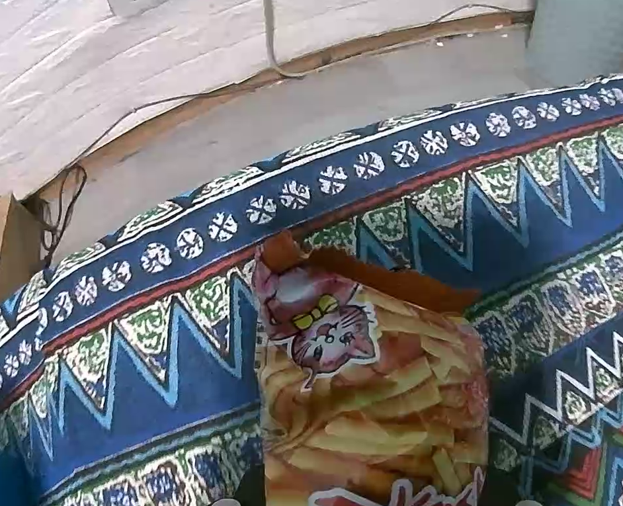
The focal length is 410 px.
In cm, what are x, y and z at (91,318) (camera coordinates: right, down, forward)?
(-8.4, 2.1, 13.6)

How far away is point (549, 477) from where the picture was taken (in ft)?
0.368

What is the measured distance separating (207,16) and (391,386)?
2.213 feet

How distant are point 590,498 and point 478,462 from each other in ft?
0.310

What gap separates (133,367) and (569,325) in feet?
0.540

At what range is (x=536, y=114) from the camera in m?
0.152

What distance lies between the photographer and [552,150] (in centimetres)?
15.0

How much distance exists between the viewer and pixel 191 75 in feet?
2.160

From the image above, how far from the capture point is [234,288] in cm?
14.1

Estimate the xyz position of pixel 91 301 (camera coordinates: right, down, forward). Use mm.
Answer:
(-84, 14, 138)

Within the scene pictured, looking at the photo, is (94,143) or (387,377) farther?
(94,143)

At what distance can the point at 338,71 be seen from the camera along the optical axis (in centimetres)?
72.1

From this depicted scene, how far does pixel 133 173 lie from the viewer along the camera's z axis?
692mm

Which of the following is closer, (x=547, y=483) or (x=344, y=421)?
(x=344, y=421)

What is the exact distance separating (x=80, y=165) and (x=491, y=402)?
812 mm

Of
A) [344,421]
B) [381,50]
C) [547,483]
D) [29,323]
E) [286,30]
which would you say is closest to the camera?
[344,421]

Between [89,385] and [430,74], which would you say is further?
[430,74]

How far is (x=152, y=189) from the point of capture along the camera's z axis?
67.0cm

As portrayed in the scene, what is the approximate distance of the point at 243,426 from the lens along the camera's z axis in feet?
0.408

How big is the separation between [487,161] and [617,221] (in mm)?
70

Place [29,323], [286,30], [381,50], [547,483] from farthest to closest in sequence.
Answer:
[381,50]
[286,30]
[29,323]
[547,483]

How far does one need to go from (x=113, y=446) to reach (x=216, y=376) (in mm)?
47

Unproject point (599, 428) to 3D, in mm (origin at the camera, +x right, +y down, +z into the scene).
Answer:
(111, 65, 117)
